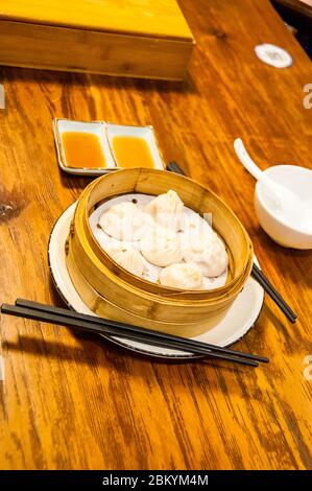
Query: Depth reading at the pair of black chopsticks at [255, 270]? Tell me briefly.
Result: Looks like 73.0 centimeters.
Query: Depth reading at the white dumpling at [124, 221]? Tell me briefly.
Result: It's 69.1 centimeters away.
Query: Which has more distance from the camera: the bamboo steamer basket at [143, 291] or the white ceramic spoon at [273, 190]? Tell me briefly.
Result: Farther: the white ceramic spoon
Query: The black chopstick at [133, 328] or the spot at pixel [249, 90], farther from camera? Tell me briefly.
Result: The spot at pixel [249, 90] lies farther out.
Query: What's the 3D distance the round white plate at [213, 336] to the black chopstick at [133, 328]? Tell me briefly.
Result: It's about 8.3 centimeters.
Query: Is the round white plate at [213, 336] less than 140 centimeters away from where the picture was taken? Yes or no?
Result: Yes
